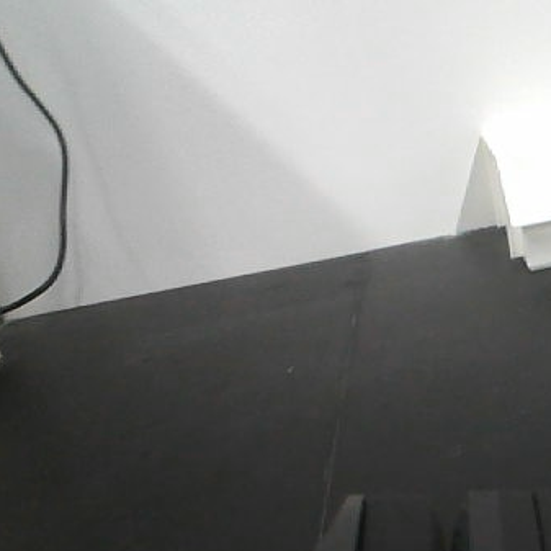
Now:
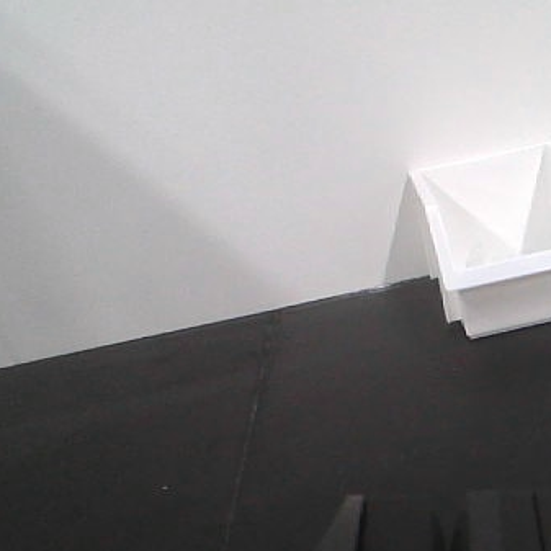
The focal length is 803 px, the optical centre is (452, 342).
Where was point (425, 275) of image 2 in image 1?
[493, 225]
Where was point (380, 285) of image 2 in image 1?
[453, 233]
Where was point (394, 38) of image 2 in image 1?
[473, 17]
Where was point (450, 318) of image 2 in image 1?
[514, 254]
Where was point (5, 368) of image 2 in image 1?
[141, 295]
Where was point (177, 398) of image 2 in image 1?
[290, 313]
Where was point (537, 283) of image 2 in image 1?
out of view
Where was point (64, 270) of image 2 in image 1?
[192, 213]
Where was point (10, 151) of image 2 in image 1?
[153, 111]
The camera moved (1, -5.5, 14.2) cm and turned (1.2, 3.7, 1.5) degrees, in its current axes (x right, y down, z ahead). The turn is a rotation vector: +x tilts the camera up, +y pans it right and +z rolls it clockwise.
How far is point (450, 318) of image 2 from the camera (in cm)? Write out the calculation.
Same point in image 1: (514, 254)
Lens distortion: small
With the camera's turn undone = (514, 254) rotated by (-1.2, -3.7, -1.5) degrees = (460, 270)
Shift in y = 270 - 318 = -48 px
Pixels from centre = 270 - 342 = -72 px
Depth = (focal length * move down - pixels from centre * move ahead) / shift = (803 * (-5.5) - (-72) * 14.2) / (-48) = (-4416.5 - (-1022.4)) / (-48) = -3394.1 / (-48) = 70.7 cm
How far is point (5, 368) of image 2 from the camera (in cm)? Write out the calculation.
Same point in image 1: (141, 295)
Lens distortion: small
With the camera's turn undone = (141, 295) rotated by (-1.2, -3.7, -1.5) degrees = (79, 320)
Shift in x = 79 - 5 = 74 px
Pixels from centre = 79 - 452 = -373 px
Depth = (focal length * move right - pixels from centre * move ahead) / shift = (803 * 1 - (-373) * 14.2) / 74 = (803 - (-5296.6)) / 74 = 6099.6 / 74 = 82.4 cm
